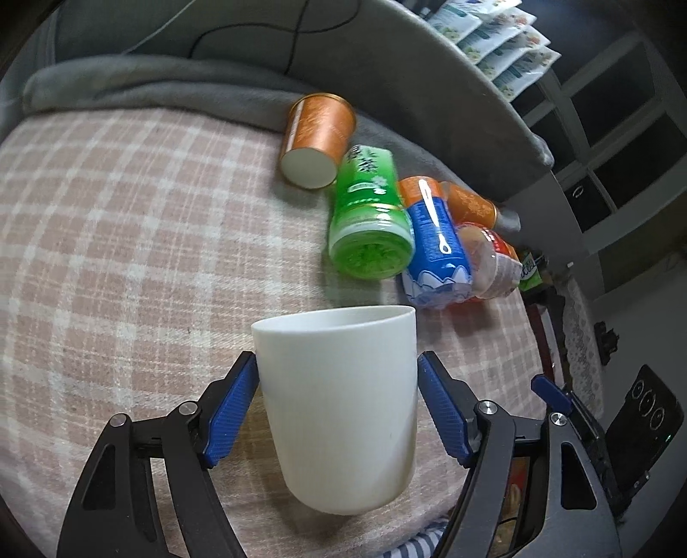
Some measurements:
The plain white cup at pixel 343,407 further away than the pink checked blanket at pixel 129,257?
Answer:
nope
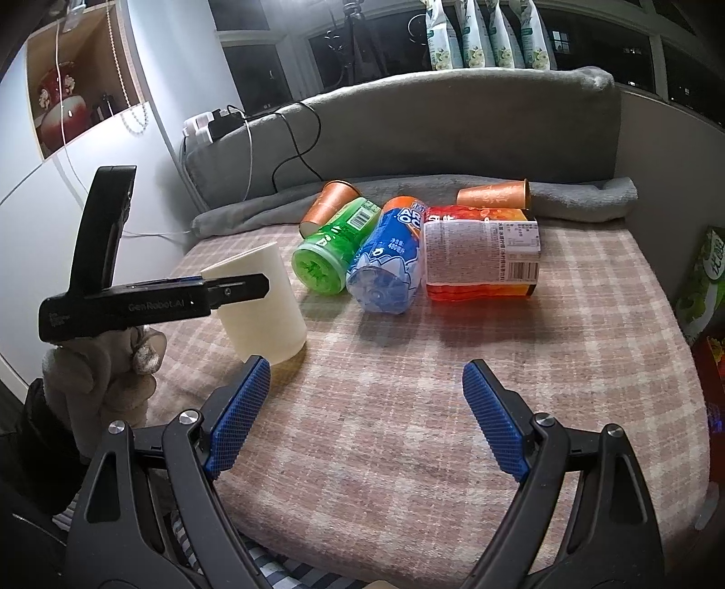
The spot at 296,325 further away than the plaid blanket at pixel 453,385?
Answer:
yep
